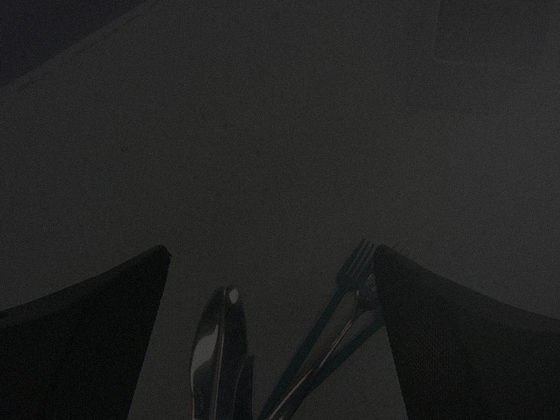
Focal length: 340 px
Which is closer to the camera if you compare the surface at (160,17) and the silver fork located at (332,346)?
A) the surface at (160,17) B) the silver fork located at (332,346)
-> B
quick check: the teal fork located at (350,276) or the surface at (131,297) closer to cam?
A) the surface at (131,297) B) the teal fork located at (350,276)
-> A
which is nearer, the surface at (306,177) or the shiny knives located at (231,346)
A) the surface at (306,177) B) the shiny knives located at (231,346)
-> B
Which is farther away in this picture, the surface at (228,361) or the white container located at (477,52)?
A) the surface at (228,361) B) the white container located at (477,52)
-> B
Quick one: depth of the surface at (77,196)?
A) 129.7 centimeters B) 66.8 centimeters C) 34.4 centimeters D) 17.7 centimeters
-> C
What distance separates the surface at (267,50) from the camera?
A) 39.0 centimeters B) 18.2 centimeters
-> A
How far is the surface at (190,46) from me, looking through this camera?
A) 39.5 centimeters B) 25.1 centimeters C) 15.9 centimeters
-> A
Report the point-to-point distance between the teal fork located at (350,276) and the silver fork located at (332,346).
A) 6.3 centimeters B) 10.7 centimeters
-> A
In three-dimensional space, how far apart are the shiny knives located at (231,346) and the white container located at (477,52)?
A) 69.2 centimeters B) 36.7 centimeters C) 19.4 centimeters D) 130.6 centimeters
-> B
